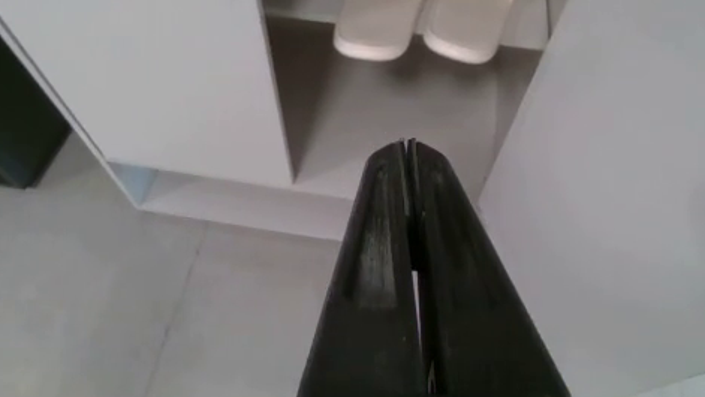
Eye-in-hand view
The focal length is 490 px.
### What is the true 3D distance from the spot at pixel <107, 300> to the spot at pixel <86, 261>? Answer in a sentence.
The Euclidean distance from the spot at pixel <107, 300> to the spot at pixel <86, 261> measures 8.2 centimetres.

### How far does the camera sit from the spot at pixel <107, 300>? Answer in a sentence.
The camera sees the spot at pixel <107, 300> at a depth of 75.8 centimetres.

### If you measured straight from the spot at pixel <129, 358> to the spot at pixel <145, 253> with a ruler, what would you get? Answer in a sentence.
The distance separating the spot at pixel <129, 358> and the spot at pixel <145, 253> is roughly 15.7 centimetres.

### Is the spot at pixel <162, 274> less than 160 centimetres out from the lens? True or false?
True.

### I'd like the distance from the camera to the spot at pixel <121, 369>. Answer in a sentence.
By my estimate, the spot at pixel <121, 369> is 70.5 centimetres from the camera.

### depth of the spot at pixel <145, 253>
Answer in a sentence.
In this image, the depth of the spot at pixel <145, 253> is roughly 78.0 centimetres.

